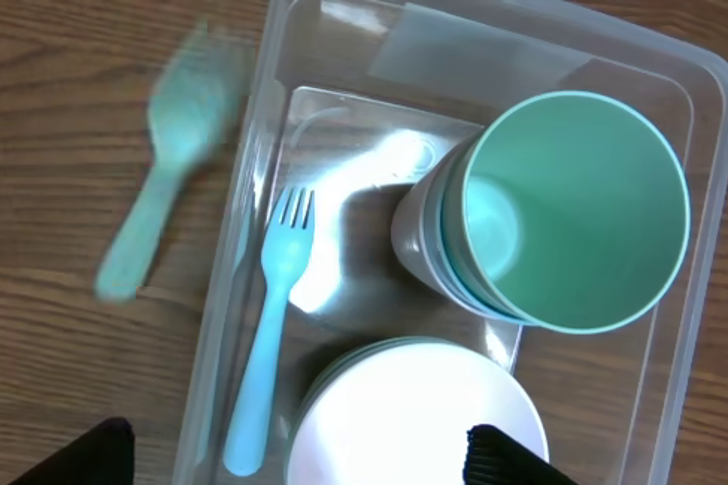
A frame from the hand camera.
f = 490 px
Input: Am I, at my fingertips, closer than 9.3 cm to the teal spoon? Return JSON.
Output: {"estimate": false}
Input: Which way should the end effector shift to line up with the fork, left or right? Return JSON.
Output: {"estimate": "left"}
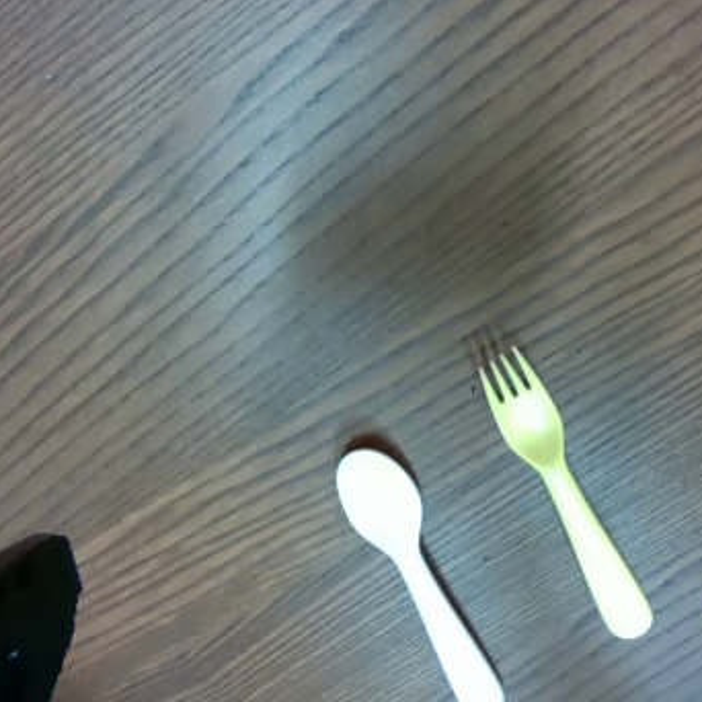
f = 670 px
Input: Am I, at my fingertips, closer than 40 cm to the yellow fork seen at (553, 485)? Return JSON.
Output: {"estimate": true}
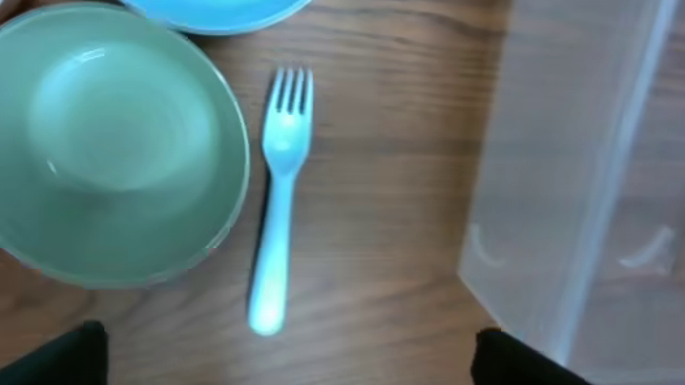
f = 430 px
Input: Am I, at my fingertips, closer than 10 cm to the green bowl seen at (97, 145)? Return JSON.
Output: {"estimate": false}
